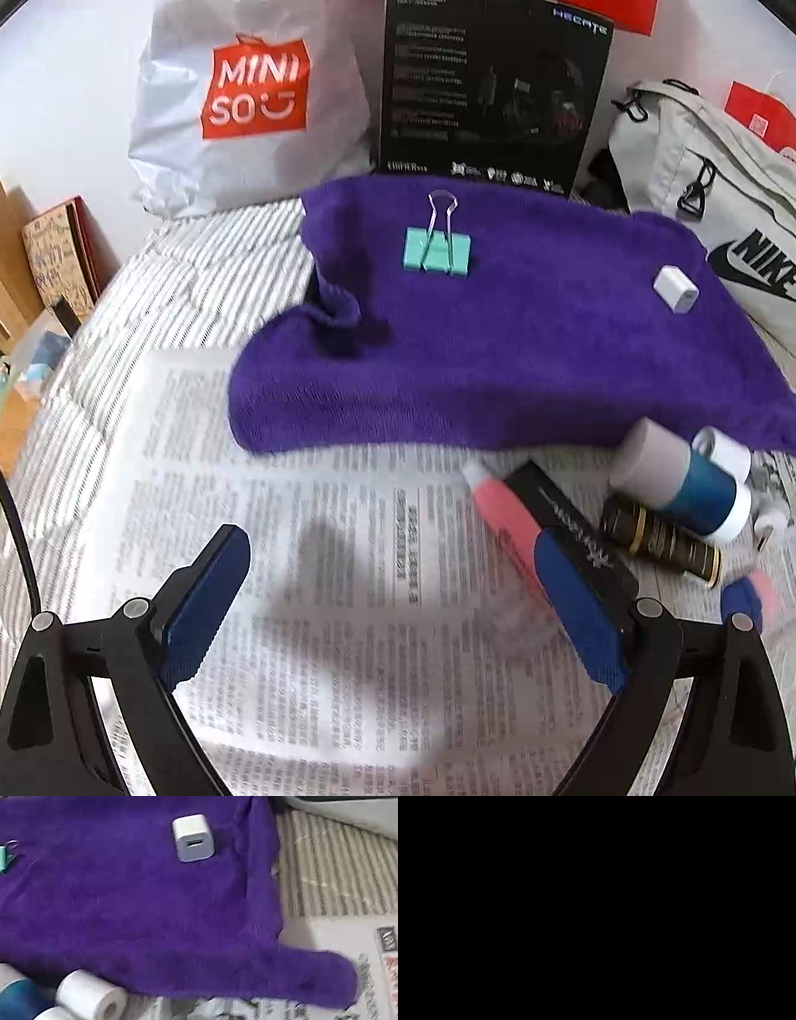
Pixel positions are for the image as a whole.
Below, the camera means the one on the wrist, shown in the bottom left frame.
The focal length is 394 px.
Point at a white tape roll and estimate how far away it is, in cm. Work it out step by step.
Location: (91, 1000)
Opposite edges: (58, 984), (120, 1017)
Apparent size = sqrt((120 - 58)^2 + (1017 - 984)^2) = 70 px
True size ≈ 4.2 cm
Depth = focal length * true size / apparent size = 394 * 4.2 / 70 = 23.6 cm
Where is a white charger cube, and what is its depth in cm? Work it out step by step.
Location: (193, 838)
Opposite edges: (189, 815), (198, 861)
Apparent size = sqrt((198 - 189)^2 + (861 - 815)^2) = 47 px
True size ≈ 3.8 cm
Depth = focal length * true size / apparent size = 394 * 3.8 / 47 = 31.9 cm
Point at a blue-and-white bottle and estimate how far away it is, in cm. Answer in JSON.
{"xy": [30, 1007], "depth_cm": 21.2}
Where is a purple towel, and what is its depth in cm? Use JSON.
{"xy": [92, 912], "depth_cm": 29.6}
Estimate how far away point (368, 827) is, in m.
0.318
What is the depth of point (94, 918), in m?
0.291
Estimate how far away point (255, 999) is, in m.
0.235
